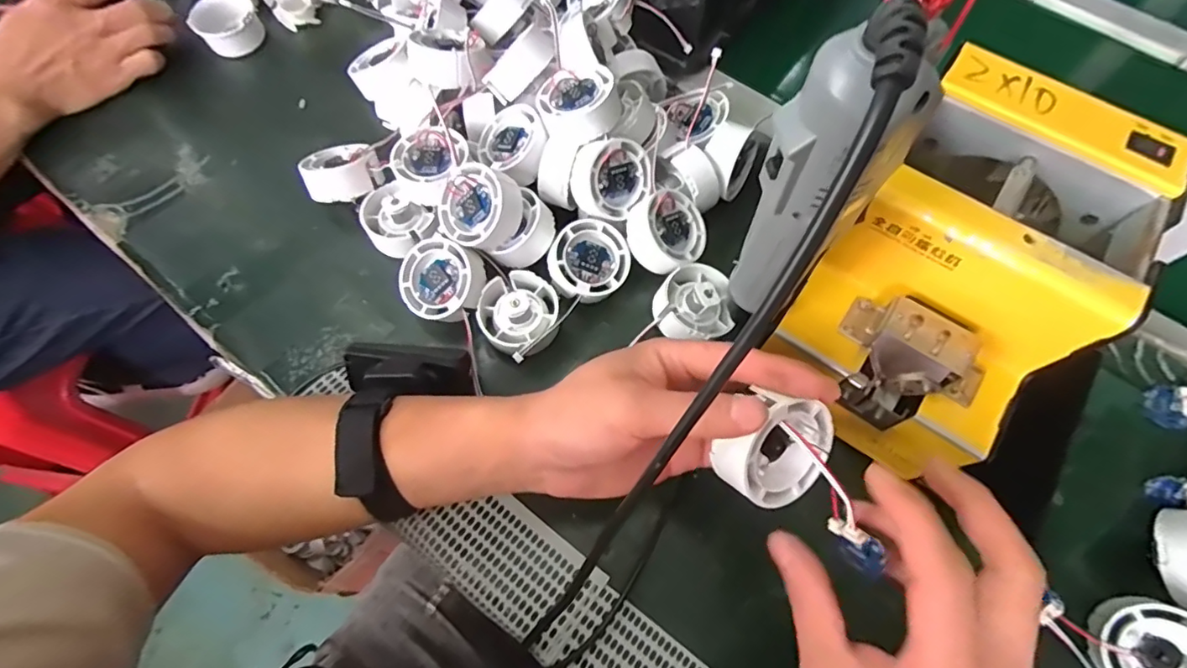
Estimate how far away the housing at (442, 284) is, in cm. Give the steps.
Edges: (398, 278), (486, 278)
Real size ≈ 6.1 cm
Size in pixels = 486 - 398 = 88 px
Focal length ≈ 540 px
Depth = focal length × real size / size in pixels = 540 × 6.1 / 88 = 37.4 cm
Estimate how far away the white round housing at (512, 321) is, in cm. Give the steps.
Edges: (517, 270), (517, 362)
Real size ≈ 6.3 cm
Size in pixels = 362 - 270 = 92 px
Depth = focal length × real size / size in pixels = 540 × 6.3 / 92 = 37.0 cm
